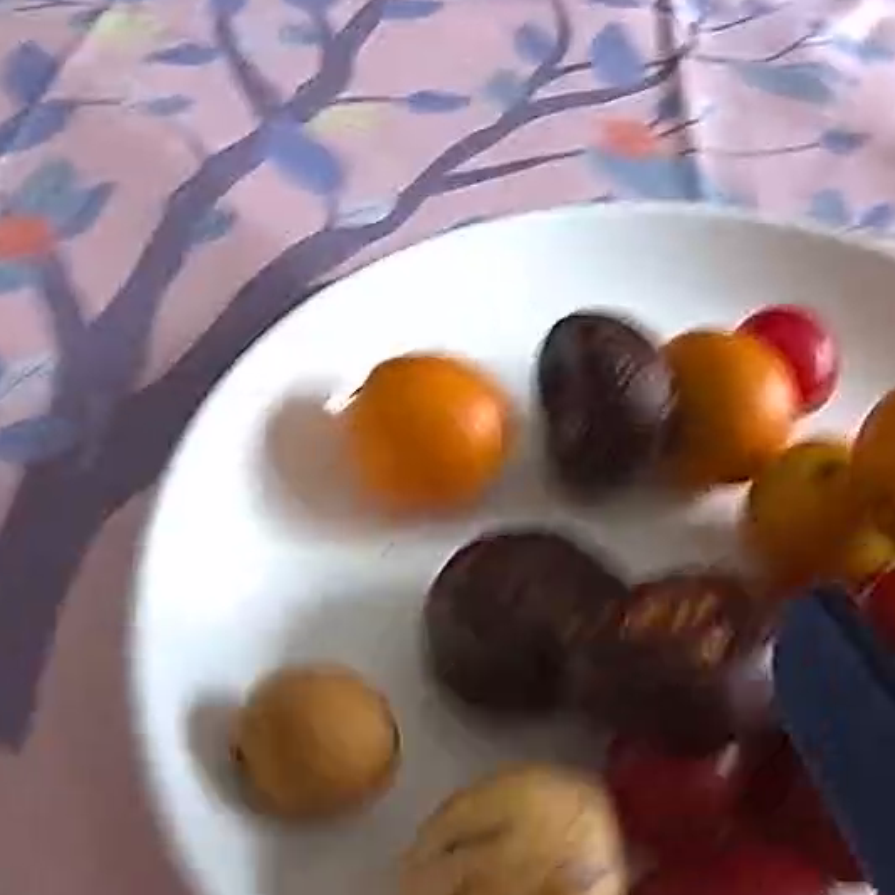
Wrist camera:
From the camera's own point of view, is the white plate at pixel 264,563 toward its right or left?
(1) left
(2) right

1

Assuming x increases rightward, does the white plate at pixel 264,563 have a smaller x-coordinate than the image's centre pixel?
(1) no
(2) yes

2

